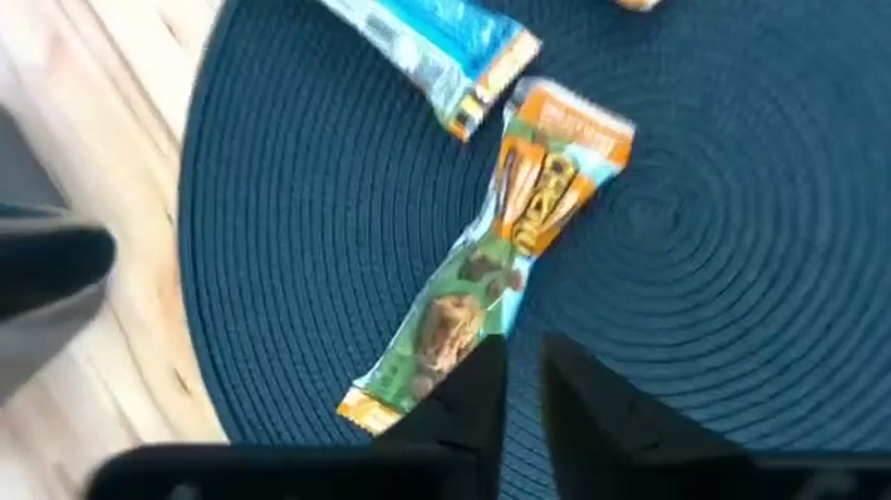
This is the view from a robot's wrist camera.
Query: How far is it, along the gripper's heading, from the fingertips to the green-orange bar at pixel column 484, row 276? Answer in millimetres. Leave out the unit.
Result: 64
